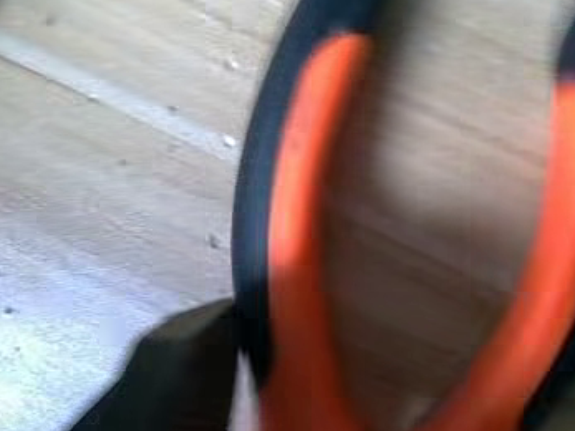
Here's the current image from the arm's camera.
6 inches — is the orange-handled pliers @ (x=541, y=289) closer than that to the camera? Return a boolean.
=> true
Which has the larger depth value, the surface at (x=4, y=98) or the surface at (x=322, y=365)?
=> the surface at (x=4, y=98)
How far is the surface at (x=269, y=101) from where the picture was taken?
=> 4.0 inches
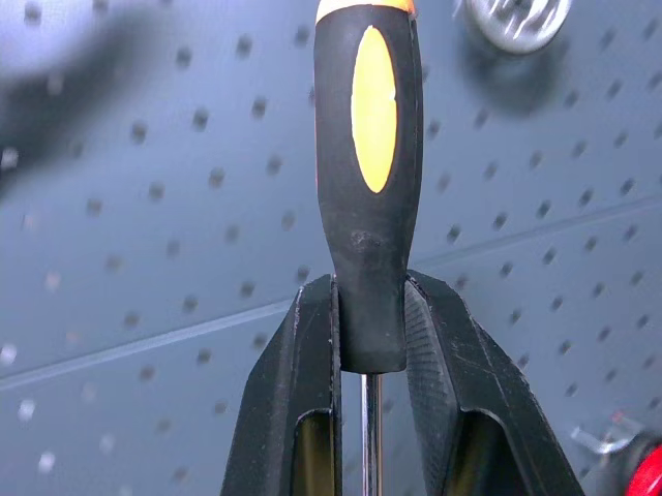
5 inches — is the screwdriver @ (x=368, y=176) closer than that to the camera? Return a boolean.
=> true
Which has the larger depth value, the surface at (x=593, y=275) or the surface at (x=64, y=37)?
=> the surface at (x=593, y=275)
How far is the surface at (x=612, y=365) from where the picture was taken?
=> 8.6 inches
